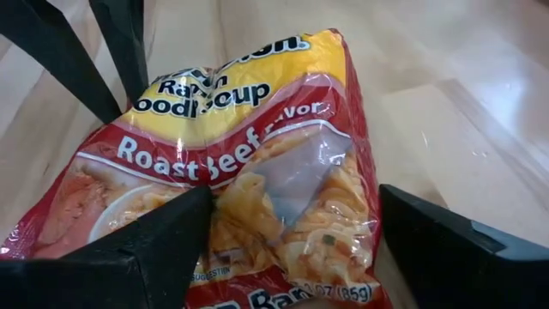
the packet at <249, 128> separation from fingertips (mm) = 35
